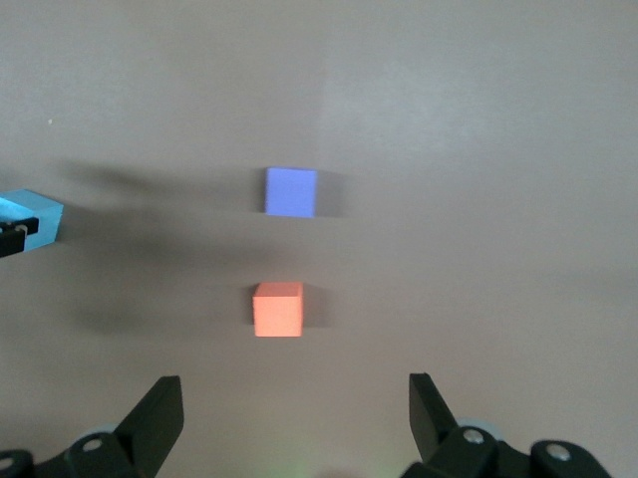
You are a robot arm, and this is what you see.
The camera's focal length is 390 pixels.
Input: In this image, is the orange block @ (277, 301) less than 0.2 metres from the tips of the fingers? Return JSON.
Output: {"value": false}
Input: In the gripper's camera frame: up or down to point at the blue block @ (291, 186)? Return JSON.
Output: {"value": "up"}
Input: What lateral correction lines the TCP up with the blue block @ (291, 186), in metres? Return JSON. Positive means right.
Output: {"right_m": -0.024}
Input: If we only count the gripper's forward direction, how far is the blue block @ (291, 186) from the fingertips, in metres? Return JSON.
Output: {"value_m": 0.333}
